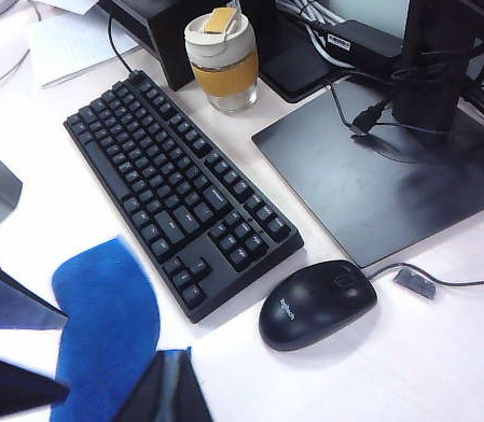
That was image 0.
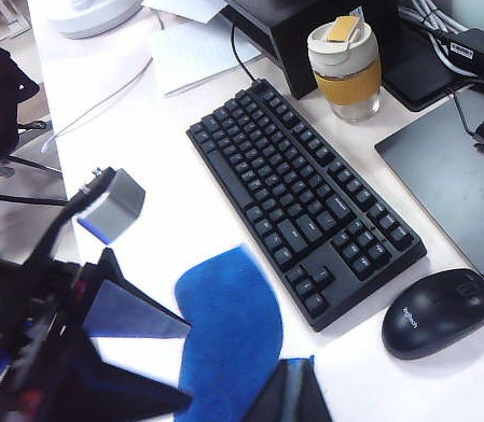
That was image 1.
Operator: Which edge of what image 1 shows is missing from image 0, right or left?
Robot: Left
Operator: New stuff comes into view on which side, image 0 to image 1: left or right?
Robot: Left
